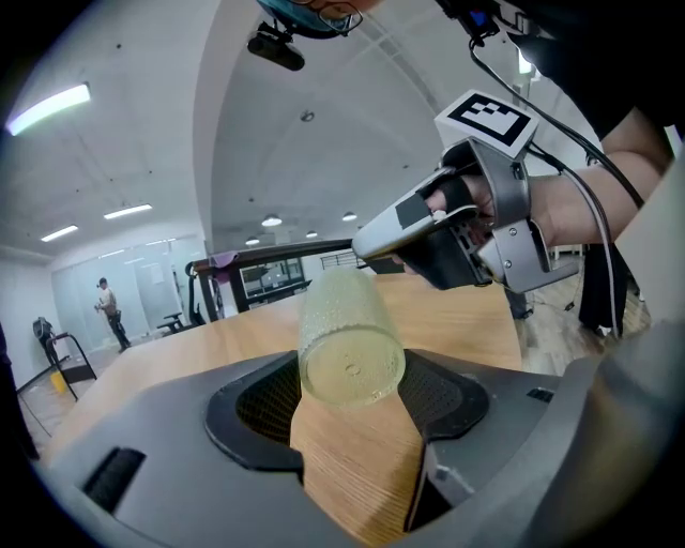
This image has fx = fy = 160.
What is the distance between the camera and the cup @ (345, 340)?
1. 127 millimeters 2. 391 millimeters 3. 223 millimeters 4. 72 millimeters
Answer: 4.
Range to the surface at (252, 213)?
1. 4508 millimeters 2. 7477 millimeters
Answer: 1.
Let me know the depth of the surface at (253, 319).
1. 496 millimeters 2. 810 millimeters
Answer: 1.
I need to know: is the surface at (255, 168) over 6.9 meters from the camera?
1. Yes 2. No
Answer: 2.
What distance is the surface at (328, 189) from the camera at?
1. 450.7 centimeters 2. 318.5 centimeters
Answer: 1.
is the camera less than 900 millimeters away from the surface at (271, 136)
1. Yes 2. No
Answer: 2.
